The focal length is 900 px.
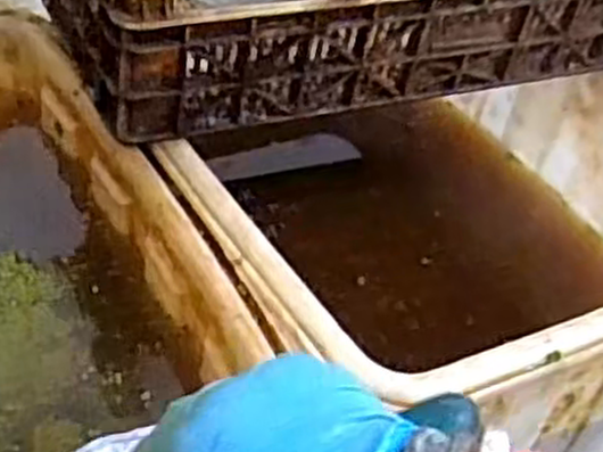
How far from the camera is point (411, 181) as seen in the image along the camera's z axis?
49.41 inches

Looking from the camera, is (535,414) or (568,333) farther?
(535,414)

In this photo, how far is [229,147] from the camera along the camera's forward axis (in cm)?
132.1

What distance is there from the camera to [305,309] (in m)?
0.662

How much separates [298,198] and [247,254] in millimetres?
647

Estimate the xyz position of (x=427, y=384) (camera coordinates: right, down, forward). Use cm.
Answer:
(8.6, 11.1, 64.0)

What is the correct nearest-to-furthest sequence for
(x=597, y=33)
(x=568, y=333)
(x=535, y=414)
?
(x=568, y=333) → (x=535, y=414) → (x=597, y=33)

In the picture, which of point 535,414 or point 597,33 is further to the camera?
point 597,33

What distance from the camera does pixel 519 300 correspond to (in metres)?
1.164

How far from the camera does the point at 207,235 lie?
70.9 cm

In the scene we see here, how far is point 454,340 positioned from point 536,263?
0.516 ft

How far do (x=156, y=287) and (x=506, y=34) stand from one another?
1.331 ft

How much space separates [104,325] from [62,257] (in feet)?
0.263

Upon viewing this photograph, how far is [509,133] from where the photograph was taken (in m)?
1.166

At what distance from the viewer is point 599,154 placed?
41.73 inches

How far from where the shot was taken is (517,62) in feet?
2.960

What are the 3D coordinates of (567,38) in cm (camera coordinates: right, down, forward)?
(25.2, -18.0, 90.7)

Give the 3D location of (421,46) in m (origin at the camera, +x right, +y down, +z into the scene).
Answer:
(0.106, -0.161, 0.834)

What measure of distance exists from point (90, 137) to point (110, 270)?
14.0 cm

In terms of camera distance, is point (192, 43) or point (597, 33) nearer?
point (192, 43)

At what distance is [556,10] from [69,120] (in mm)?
467

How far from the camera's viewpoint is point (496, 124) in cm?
118.3

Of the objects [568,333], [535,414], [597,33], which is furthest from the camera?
[597,33]
